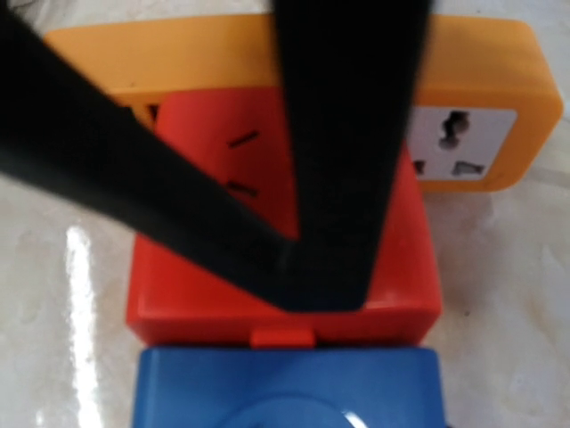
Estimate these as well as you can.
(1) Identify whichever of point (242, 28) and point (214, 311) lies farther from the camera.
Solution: point (242, 28)
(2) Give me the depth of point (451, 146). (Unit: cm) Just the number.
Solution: 12.8
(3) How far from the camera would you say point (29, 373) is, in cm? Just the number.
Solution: 13.6
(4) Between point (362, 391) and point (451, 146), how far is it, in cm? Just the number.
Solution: 8.1
